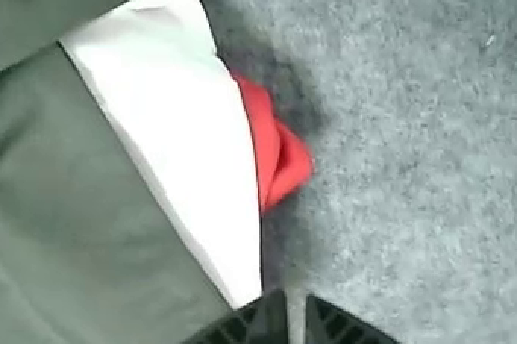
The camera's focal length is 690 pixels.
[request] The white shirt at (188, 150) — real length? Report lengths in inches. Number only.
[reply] 2.7
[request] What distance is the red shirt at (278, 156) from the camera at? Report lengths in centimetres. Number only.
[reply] 18.2
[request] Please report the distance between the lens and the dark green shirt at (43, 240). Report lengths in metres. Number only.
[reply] 0.173
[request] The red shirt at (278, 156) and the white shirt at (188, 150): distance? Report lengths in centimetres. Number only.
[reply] 2.4
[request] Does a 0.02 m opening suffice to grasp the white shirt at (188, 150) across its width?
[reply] nope
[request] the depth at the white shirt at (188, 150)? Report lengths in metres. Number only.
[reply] 0.172
